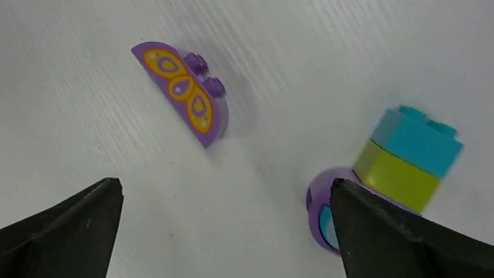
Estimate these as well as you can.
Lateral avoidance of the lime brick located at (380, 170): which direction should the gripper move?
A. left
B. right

A.

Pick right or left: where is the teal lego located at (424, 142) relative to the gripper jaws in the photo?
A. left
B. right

B.

